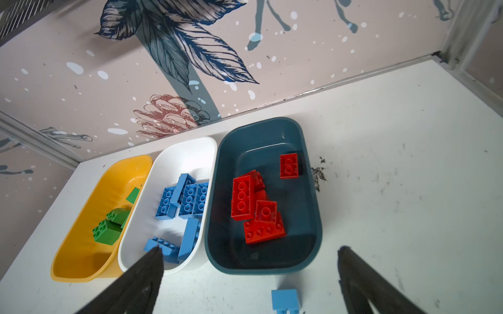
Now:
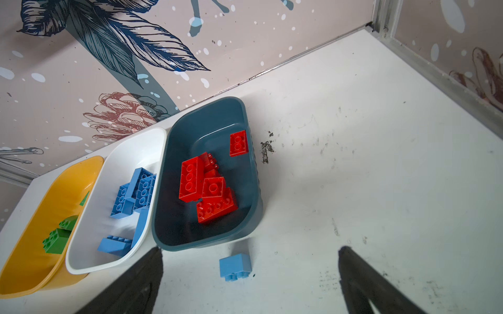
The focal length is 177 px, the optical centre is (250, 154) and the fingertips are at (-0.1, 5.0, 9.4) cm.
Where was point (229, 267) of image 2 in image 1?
[282, 301]
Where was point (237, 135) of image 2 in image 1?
[288, 157]
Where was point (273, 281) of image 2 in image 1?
out of view
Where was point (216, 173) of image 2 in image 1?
[265, 193]
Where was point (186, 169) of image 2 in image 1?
[238, 187]
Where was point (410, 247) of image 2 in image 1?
out of view
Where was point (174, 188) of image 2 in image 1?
[220, 202]
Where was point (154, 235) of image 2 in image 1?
[208, 252]
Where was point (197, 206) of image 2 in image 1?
[245, 226]
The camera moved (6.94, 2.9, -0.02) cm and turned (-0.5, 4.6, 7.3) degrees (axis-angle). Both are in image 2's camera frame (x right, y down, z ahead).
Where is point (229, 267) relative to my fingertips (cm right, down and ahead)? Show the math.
Match in image 1: (282, 301)
Lens distortion: small
With the camera's turn undone = (282, 301) rotated by (0.5, -4.6, -7.3) degrees = (285, 292)
Shift in x = 285 - 229 = 56 px
Pixels from centre = 285 - 250 = 35 px
Depth = (focal length × move right - pixels from centre × move ahead) / shift = (177 × 6.94 - 35 × (-0.02)) / 56 = (1228.38 - (-0.7)) / 56 = 1229.08 / 56 = 21.9 cm
Right of the camera ≈ -2.7 cm
Down from the camera ≈ 13.1 cm
Offset = (right, down, depth) - fingertips = (-2.7, 13.1, 21.9) - (-0.1, 5.0, 9.4) = (-2.6, 8.1, 12.5) cm
If I closed now, would that point be between the fingertips? no
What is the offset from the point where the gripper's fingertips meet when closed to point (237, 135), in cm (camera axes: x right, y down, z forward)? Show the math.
Match in image 1: (288, 157)
Lens distortion: small
With the camera's turn undone = (288, 157) rotated by (0.5, -4.6, -7.3) degrees = (273, 152)
Shift in x = 273 - 237 = 36 px
Pixels from centre = 273 - 250 = 23 px
Depth = (focal length × move right - pixels from centre × move ahead) / shift = (177 × 6.94 - 23 × (-0.02)) / 36 = (1228.38 - (-0.46)) / 36 = 1228.84 / 36 = 34.1 cm
Right of the camera ≈ -2.6 cm
Down from the camera ≈ -3.3 cm
Offset = (right, down, depth) - fingertips = (-2.6, -3.3, 34.1) - (-0.1, 5.0, 9.4) = (-2.5, -8.3, 24.7) cm
If I closed now, would that point be between the fingertips? no
